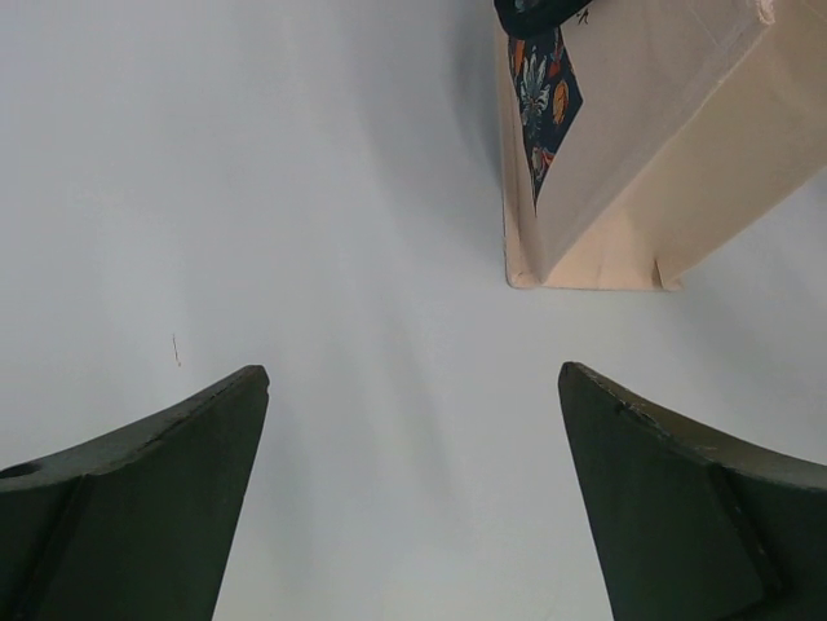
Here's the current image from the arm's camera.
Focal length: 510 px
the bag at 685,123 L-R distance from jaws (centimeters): 12.2 right
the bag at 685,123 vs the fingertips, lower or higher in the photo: higher
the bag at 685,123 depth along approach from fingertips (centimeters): 12.5
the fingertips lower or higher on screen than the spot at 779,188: lower
